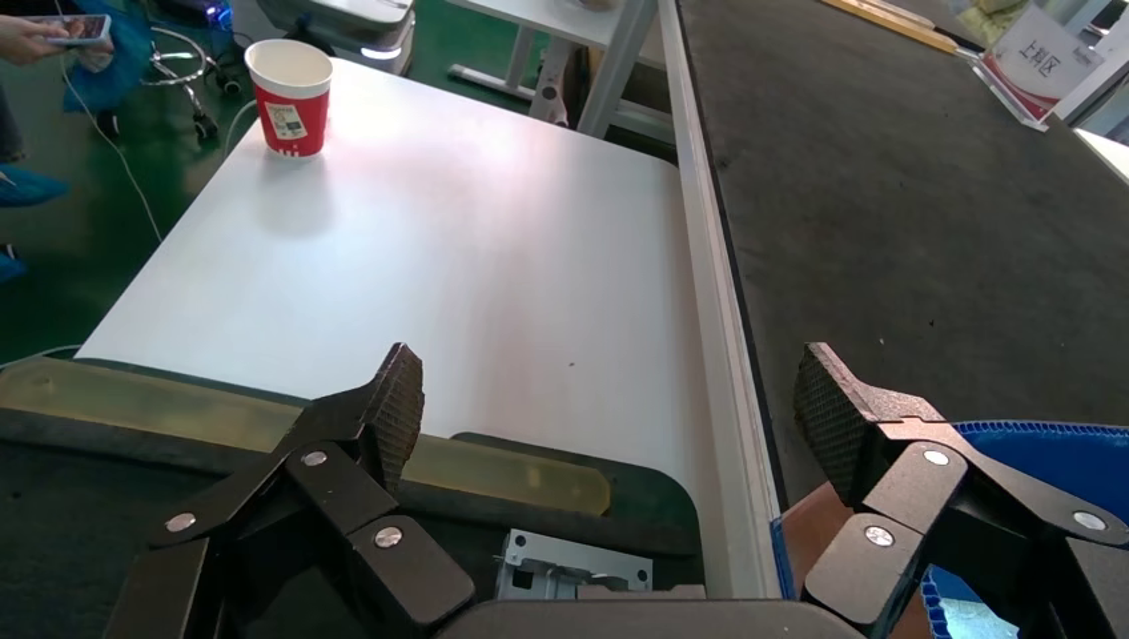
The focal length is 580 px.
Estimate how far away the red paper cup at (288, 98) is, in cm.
62.5
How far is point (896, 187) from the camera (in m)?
0.608
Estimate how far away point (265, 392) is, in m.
0.466
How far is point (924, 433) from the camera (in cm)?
10.9
